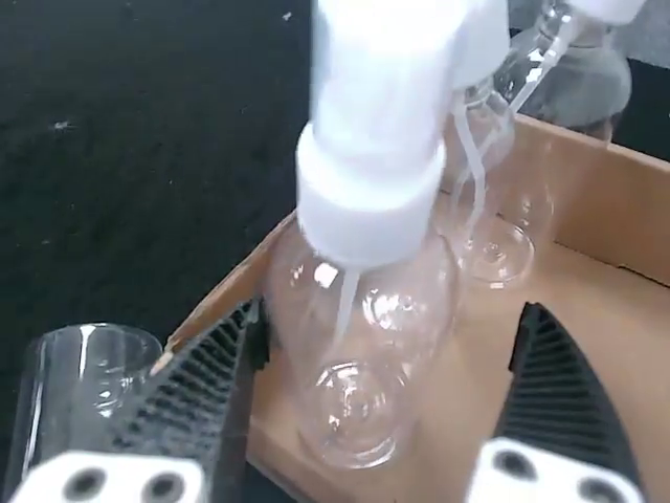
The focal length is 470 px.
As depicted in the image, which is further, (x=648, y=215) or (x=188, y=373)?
(x=648, y=215)

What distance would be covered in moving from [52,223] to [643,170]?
0.256 m

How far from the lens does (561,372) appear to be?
10.1 cm

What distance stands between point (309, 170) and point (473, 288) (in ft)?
0.407

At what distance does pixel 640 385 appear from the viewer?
16.7 cm

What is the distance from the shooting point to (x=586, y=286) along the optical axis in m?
0.191

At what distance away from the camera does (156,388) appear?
0.092 metres

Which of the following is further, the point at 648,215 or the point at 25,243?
the point at 25,243

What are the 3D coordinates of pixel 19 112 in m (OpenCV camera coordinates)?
(-0.195, -0.083, 0.298)

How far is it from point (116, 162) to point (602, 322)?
0.247m

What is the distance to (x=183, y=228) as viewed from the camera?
229 millimetres

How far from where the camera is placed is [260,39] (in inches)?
13.06

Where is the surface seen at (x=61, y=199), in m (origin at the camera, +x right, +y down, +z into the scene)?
(-0.140, -0.024, 0.248)

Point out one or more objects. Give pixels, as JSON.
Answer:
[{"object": "capped bottle", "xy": [361, 357]}]

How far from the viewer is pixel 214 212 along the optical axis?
0.234 meters

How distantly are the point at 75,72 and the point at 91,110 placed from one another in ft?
0.165

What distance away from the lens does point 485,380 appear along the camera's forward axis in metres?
0.171

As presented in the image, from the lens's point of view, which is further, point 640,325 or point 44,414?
point 640,325
